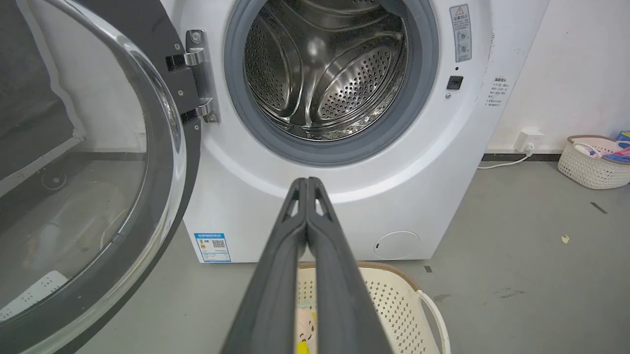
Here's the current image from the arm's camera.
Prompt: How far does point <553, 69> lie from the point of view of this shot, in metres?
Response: Close to 0.862 m.

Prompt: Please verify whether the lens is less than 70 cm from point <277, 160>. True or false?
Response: True

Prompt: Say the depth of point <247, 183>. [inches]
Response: About 18.3 in from the camera.

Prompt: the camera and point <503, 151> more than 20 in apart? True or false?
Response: True

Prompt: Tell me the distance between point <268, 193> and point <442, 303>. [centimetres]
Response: I'd say 49.0 cm.

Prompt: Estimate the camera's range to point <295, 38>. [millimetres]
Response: It's 667 mm away.

